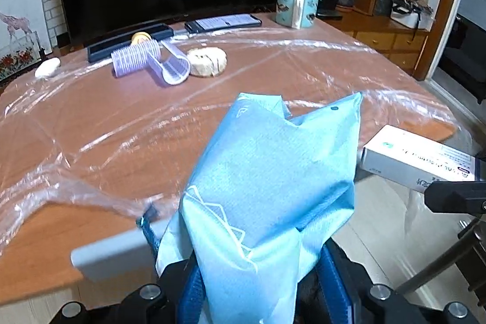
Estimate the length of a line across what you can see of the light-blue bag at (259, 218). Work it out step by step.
True span ≈ 5.6 cm
Opposite edges: (188, 182), (321, 250)
Apparent span = √((321 − 188)² + (250 − 182)²) = 149 px
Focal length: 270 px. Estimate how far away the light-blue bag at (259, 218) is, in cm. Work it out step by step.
Depth = focal length × true span / apparent span = 270 × 5.6 / 149 = 10.1 cm
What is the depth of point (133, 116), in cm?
27.6
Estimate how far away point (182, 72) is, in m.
0.315
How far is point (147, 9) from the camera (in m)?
1.077
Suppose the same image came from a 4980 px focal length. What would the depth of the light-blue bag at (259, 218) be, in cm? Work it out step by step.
Depth = focal length × true span / apparent span = 4980 × 5.6 / 149 = 187.2 cm
